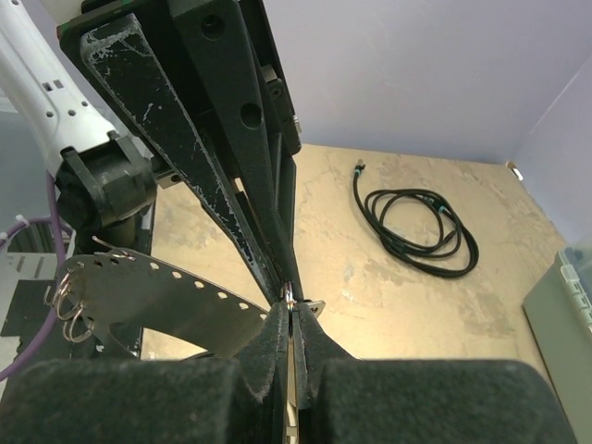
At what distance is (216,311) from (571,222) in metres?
0.80

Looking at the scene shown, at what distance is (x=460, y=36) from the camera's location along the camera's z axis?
669 mm

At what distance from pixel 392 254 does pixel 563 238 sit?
377 millimetres

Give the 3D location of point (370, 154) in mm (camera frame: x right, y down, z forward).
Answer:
(141, -127, 765)

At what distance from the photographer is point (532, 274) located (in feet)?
2.10

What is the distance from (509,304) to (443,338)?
143 millimetres

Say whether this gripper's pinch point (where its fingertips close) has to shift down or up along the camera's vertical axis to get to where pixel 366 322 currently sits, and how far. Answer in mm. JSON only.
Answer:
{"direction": "down", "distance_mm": 98}

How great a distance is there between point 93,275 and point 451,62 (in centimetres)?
70.7

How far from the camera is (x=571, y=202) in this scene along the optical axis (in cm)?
74.9

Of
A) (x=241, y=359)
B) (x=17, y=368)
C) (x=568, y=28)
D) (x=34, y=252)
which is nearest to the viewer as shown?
(x=241, y=359)

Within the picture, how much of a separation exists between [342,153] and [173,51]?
62.8cm

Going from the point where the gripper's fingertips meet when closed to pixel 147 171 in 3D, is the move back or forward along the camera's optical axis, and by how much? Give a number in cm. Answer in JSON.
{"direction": "forward", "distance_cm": 25.3}

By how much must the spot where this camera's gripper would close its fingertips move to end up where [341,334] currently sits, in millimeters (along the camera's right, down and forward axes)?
(57, 107, 334)

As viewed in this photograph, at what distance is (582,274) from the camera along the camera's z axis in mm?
481

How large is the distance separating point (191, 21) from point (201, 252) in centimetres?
41.6

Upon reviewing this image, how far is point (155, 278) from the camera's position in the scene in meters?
0.16

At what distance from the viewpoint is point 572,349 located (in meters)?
0.47

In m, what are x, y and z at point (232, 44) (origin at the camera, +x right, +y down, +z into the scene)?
(-0.021, -0.058, 0.132)

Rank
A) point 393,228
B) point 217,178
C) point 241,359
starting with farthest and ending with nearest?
1. point 393,228
2. point 217,178
3. point 241,359

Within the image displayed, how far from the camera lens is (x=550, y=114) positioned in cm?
80.4

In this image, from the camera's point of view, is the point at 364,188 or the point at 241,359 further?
the point at 364,188

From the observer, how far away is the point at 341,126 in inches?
29.77

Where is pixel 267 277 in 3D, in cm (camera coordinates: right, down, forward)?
(-1.2, 2.3, 16.5)

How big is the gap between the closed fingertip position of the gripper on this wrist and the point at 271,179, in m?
0.05

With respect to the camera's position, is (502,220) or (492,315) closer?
(492,315)

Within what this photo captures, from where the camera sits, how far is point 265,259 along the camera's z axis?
0.17 metres

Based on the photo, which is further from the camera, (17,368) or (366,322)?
(366,322)
